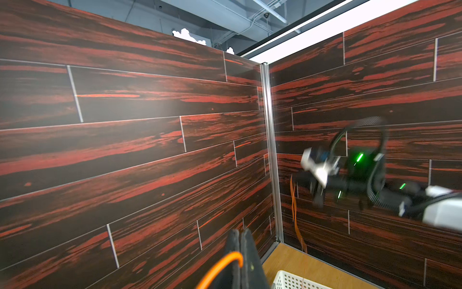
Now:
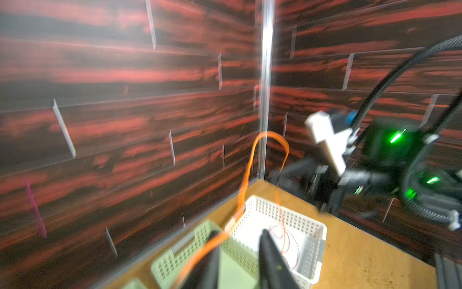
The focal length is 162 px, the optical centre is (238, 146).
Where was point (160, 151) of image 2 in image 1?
[189, 240]
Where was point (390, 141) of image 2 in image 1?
moved
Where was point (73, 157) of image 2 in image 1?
[117, 267]
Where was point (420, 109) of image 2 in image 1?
[421, 172]
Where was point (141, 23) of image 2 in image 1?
[176, 137]
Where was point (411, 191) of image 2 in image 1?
moved
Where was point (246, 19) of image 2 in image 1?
[252, 106]
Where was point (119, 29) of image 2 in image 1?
[160, 147]
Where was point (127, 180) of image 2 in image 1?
[160, 279]
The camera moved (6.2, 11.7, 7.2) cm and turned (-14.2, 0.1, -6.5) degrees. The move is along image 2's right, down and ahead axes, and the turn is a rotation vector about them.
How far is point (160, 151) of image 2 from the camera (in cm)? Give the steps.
Same point in image 1: (189, 240)
Lens distortion: small, but non-square pixels can throw off triangulation
Depth by eye ≈ 52.4 cm
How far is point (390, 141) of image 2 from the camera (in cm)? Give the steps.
Same point in image 1: it moved, so can't triangulate
Depth by eye ≈ 23.6 cm
